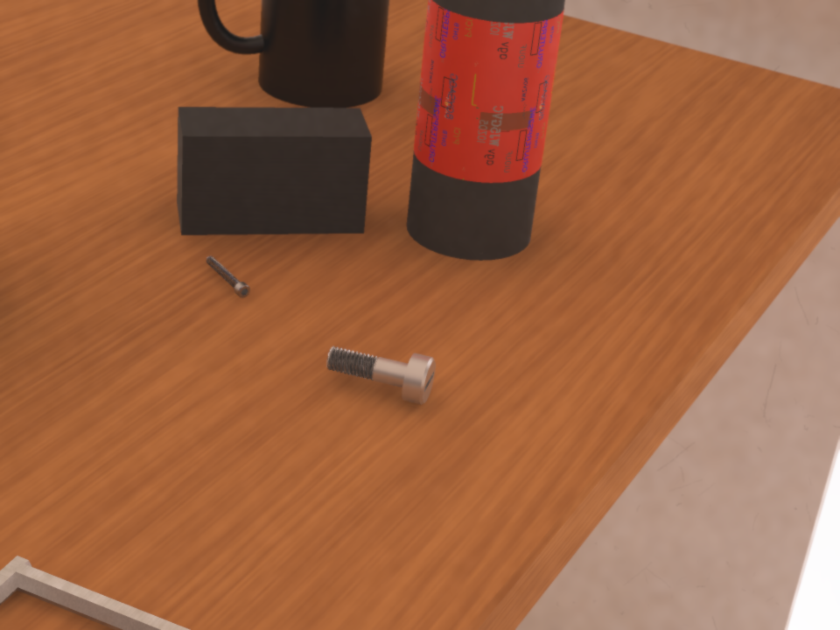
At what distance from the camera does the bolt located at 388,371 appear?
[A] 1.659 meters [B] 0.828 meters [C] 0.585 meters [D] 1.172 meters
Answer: [C] 0.585 meters
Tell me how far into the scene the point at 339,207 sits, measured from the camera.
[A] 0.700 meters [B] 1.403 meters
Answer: [A] 0.700 meters
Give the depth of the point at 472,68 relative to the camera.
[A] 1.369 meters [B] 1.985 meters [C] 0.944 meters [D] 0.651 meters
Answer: [D] 0.651 meters
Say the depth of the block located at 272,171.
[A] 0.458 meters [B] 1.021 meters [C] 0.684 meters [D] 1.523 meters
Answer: [C] 0.684 meters
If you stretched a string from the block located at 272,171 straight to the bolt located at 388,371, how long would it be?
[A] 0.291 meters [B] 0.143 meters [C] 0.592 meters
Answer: [B] 0.143 meters
